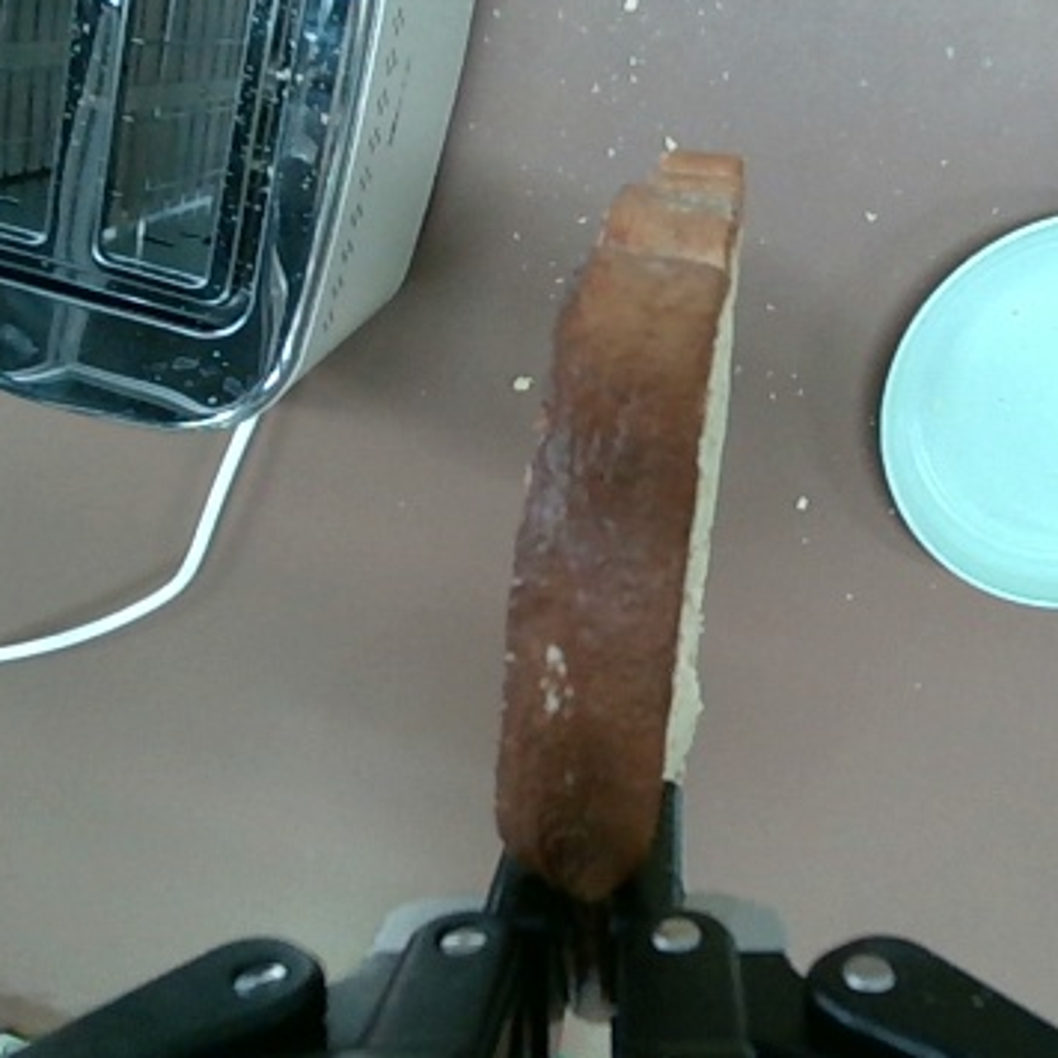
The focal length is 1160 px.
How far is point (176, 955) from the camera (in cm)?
67.1
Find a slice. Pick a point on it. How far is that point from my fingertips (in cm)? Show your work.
Where the fingertips would meet: at (597, 846), depth: about 16.4 cm
Slice: at (613, 515), depth: about 12.0 cm
Ahead = object depth - fingertip depth = 12.0 - 16.4 = -4.4 cm
Right of the fingertips: about 0.5 cm
Down from the fingertips: about -5.1 cm
Straight-line distance = sqrt(ahead^2 + right^2 + down^2) = sqrt((-4.4)^2 + 0.5^2 + (-5.1)^2) = 6.8 cm
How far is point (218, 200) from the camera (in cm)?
35.7
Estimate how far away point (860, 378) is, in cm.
55.9
